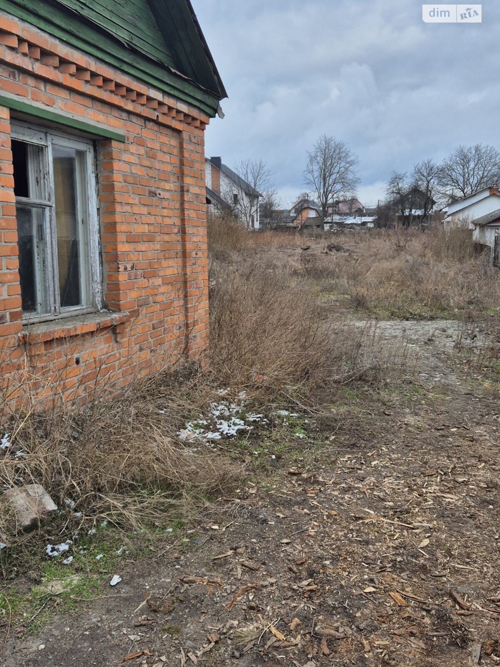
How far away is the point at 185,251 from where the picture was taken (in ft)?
17.7

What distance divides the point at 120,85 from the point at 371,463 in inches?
155

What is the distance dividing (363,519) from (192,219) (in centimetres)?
366

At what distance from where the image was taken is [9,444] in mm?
2805

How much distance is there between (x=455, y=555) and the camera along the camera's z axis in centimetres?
285

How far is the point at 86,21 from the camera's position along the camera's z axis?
3725 mm

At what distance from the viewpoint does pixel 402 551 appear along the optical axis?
9.43 feet

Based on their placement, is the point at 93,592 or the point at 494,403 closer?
the point at 93,592

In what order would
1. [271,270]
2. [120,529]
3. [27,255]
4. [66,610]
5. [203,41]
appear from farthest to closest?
[271,270] → [203,41] → [27,255] → [120,529] → [66,610]

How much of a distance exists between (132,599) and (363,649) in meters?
1.12

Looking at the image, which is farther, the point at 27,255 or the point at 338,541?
the point at 27,255

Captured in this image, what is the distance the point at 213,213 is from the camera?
20.2 meters

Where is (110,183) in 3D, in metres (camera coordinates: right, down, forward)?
(-1.24, -1.33, 4.30)

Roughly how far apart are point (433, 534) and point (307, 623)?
46.7 inches

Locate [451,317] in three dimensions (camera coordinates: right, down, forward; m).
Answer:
(4.96, -0.40, 11.92)

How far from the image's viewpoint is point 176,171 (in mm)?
5234

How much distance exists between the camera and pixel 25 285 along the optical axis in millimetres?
3746

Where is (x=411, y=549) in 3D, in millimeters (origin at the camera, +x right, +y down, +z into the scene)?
(963, 1291, 2898)

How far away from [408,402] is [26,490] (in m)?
4.36

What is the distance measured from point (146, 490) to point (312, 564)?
1135 millimetres

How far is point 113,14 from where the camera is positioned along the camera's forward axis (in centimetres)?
427

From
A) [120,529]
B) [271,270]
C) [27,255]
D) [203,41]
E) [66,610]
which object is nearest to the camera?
[66,610]

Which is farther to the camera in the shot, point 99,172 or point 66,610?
point 99,172
